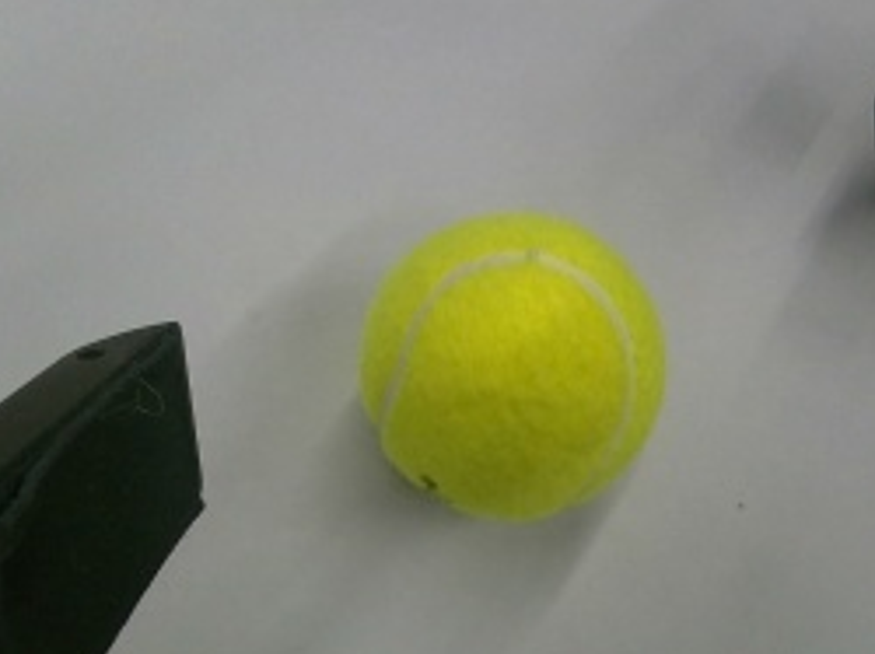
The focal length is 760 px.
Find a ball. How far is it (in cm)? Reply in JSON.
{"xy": [516, 368], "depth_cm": 13.5}
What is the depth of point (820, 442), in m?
0.223
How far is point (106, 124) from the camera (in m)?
0.206
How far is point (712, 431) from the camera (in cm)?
21.4
